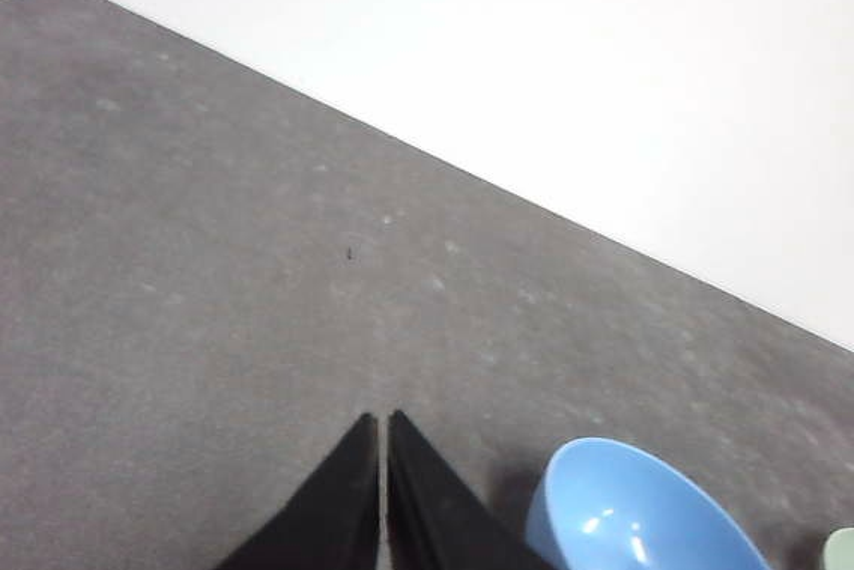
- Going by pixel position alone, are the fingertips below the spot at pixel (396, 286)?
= yes
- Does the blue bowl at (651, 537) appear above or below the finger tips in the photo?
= below
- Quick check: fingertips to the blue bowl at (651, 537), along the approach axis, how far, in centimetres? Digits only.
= 19.3
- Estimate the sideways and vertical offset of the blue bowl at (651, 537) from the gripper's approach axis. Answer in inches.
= 5.7 right, then 7.7 down
